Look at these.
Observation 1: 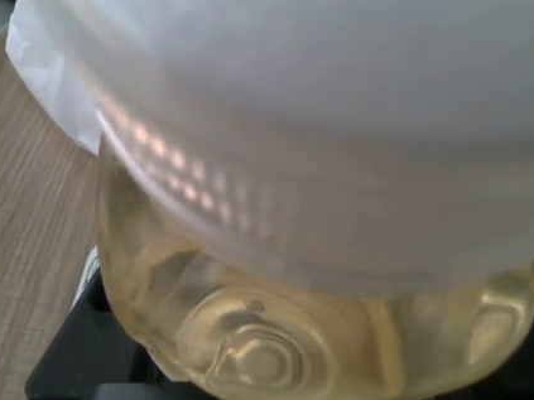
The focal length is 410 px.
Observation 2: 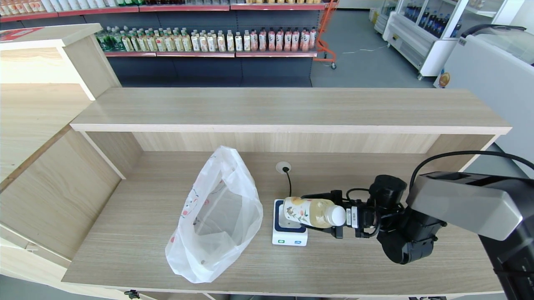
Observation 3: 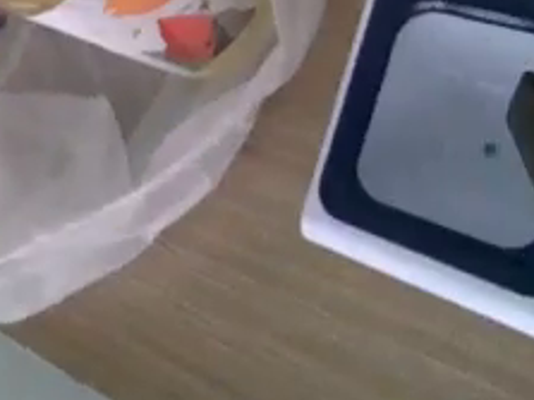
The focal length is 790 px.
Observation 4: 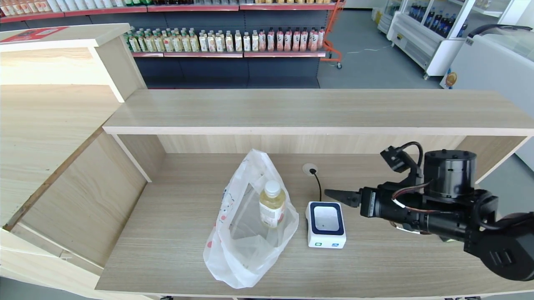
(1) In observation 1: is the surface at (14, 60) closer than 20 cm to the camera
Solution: No
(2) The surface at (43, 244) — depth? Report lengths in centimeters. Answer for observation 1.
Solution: About 21.2 cm
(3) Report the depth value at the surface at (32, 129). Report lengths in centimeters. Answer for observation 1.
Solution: About 25.9 cm
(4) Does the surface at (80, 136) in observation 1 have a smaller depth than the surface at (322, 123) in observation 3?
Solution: Yes
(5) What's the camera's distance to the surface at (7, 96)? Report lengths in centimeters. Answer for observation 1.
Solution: About 26.5 cm
